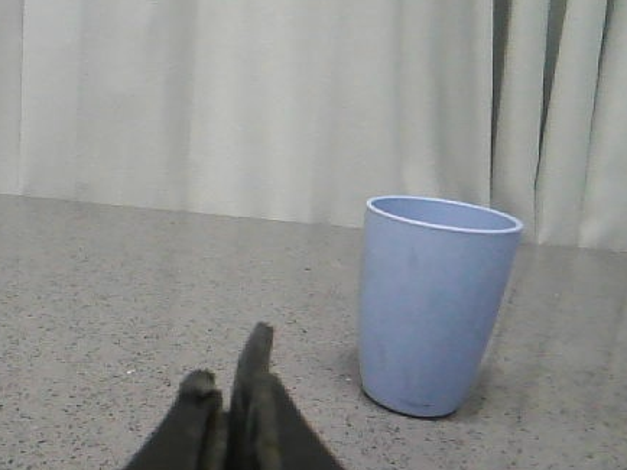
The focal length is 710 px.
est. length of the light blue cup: 4.8 inches
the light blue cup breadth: 2.7 inches
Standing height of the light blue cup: 4.2 inches
